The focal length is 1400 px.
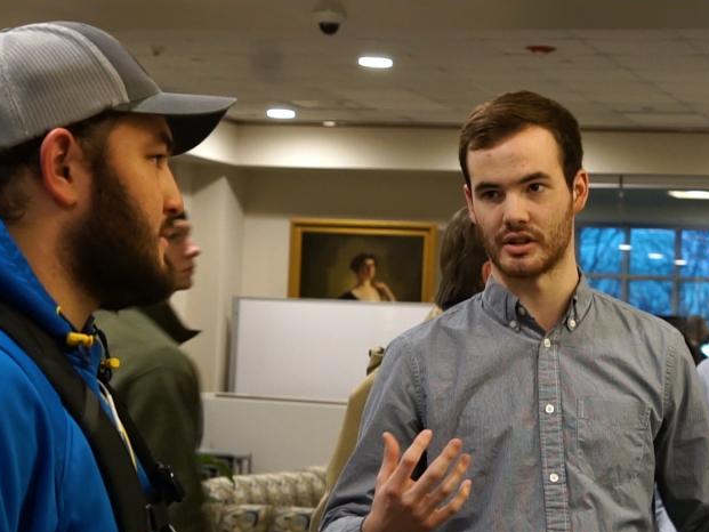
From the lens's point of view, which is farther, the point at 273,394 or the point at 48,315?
the point at 273,394

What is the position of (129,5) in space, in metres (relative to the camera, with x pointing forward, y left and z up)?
(6.36, 1.02, 1.18)

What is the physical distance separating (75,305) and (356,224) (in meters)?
12.2

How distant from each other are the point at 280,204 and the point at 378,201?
3.41 ft

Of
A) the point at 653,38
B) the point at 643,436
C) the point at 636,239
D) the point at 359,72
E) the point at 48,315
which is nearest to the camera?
the point at 48,315

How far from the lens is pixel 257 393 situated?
1279cm

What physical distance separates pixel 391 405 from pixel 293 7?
4493 millimetres

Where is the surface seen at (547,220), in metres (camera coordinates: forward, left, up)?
(2.00, -0.28, 0.06)

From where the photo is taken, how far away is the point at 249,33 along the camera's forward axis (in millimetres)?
7578

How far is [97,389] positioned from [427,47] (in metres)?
7.43

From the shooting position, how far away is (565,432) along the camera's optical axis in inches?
75.1

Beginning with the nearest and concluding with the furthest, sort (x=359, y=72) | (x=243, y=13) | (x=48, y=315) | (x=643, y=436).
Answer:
(x=48, y=315) → (x=643, y=436) → (x=243, y=13) → (x=359, y=72)

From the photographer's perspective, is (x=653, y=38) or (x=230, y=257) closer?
(x=653, y=38)

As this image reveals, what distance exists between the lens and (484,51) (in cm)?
863

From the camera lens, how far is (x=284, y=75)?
1006 cm

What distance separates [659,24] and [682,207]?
6339 mm

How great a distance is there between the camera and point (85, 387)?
1184 mm

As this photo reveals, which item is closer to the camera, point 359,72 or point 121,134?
point 121,134

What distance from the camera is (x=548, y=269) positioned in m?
1.99

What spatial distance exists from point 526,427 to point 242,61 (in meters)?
7.78

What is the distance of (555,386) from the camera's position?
76.1 inches

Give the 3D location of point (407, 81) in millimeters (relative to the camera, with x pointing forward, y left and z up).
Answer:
(10026, -376, 1320)

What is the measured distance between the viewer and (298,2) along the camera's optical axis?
618 cm
